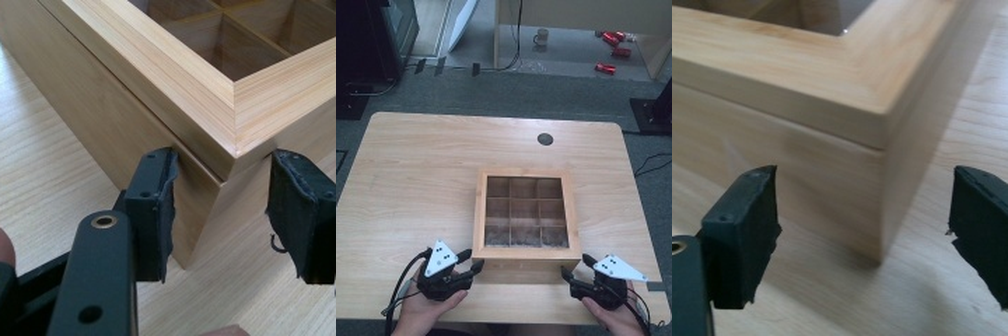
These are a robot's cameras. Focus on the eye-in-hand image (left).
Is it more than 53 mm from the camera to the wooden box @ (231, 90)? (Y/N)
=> Y
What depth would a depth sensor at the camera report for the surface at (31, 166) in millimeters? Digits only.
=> 179
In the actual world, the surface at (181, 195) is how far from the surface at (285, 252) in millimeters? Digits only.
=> 89
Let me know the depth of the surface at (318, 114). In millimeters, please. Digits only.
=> 100
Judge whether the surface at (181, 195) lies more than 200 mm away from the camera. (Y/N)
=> N
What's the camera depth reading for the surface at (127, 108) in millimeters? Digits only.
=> 110
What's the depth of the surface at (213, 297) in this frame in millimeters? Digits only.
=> 144
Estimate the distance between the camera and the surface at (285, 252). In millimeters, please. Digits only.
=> 161
